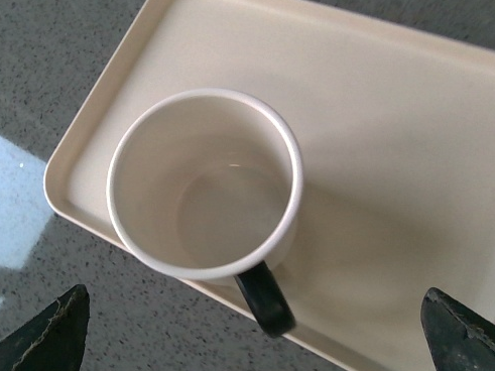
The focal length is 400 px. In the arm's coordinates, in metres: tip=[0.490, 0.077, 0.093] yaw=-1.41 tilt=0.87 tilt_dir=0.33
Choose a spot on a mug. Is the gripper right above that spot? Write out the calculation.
Mug: at (206, 182)
Going straight down, the gripper lands at: (277, 321)
Error right in the image: about -0.051 m
Error up in the image: about 0.096 m
Image right, in the arm's axes = (cos(yaw), sin(yaw)) = (cos(-1.41), sin(-1.41)) = (0.160, -0.987)
Image up, in the arm's axes = (-sin(yaw), cos(yaw)) = (0.987, 0.160)
Move = error right * image right + error up * image up = -0.051 * (0.160, -0.987) + 0.096 * (0.987, 0.160) = (0.087, 0.066) m
Goal = tip + move = (0.490, 0.077) + (0.087, 0.066) = (0.577, 0.143) m
Length of the move = sqrt(0.087^2 + 0.066^2) = 0.109 m
Lined up (within 0.02 m)? 0.109 >= 0.02, so no
